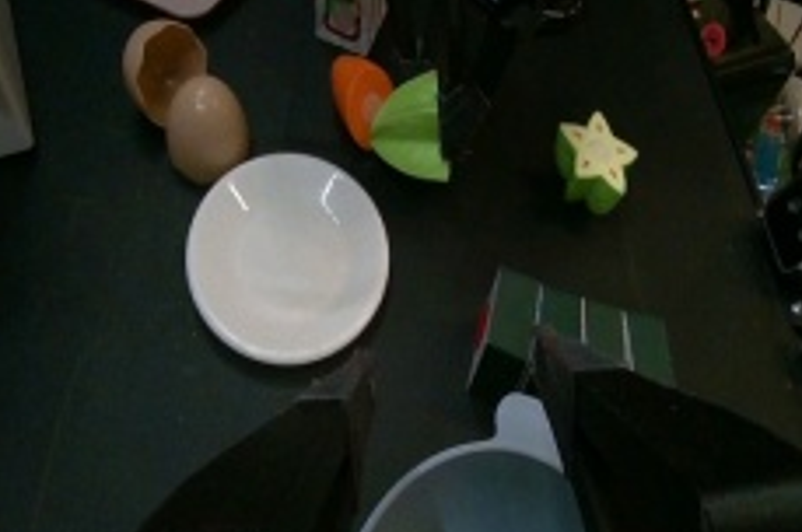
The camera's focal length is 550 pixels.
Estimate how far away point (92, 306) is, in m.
0.252
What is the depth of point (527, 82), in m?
0.382
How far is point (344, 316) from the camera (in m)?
0.266
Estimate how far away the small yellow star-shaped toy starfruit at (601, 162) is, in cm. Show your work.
Physical size: about 4.1 cm
Endpoints: (558, 162), (628, 162)
Apparent size = 628 - 558 = 70 px
Distance from the camera = focal length * physical size / apparent size = 550 * 4.1 / 70 = 32.2 cm
